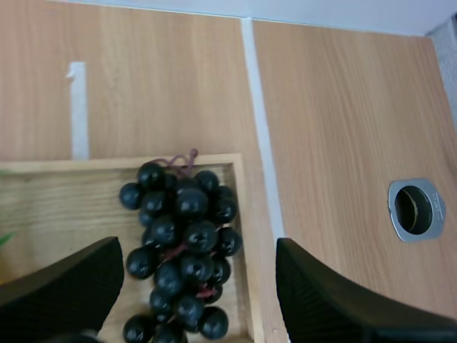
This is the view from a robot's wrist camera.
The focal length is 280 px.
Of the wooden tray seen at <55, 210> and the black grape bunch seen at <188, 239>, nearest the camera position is the black grape bunch.
